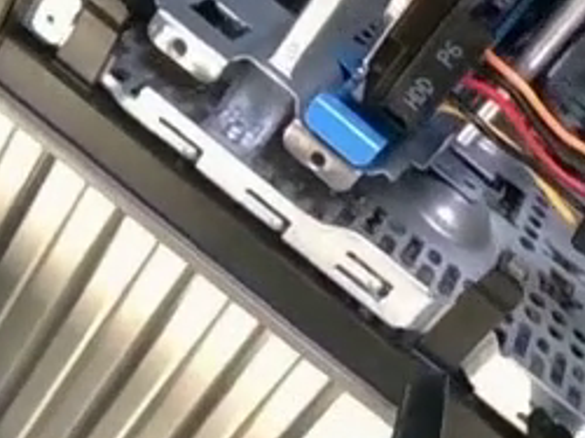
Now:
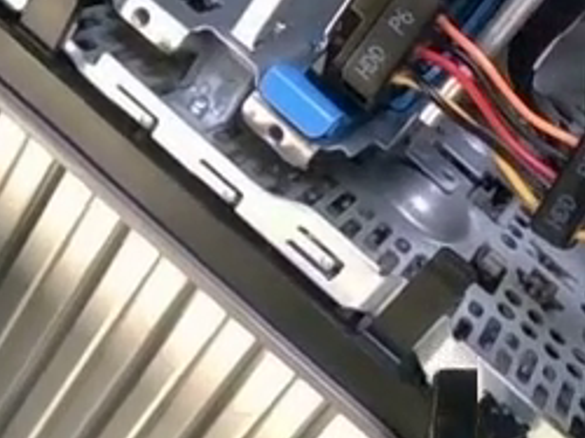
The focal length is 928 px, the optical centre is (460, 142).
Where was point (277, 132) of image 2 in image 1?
[319, 158]
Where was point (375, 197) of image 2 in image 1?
[404, 210]
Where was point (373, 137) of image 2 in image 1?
[409, 158]
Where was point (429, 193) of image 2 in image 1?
[454, 203]
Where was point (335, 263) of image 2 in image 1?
[384, 285]
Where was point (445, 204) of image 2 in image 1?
[470, 214]
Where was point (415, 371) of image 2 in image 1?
[463, 385]
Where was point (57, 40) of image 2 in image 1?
[95, 74]
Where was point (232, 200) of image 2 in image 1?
[279, 227]
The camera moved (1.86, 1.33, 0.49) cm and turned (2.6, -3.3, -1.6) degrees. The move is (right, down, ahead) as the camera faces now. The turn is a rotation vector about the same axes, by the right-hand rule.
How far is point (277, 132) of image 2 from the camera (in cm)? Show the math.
Match in image 1: (319, 158)
Lens distortion: small
Corrected for the turn = (319, 158) rotated by (-2.6, 3.3, 1.6) degrees = (372, 197)
Parallax in x = 372 - 277 = 95 px
Pixels from centre = 372 - 460 = -88 px
Depth = (focal length * move right - pixels from centre * move ahead) / parallax = (928 * 1.86 - (-88) * 0.49) / 95 = (1726.08 - (-43.12)) / 95 = 1769.2 / 95 = 18.6 cm
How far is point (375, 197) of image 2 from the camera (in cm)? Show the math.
Match in image 1: (404, 210)
Lens distortion: small
Corrected for the turn = (404, 210) rotated by (-2.6, 3.3, 1.6) degrees = (455, 251)
Parallax in x = 455 - 375 = 80 px
Pixels from centre = 455 - 460 = -5 px
Depth = (focal length * move right - pixels from centre * move ahead) / parallax = (928 * 1.86 - (-5) * 0.49) / 80 = (1726.08 - (-2.45)) / 80 = 1728.53 / 80 = 21.6 cm
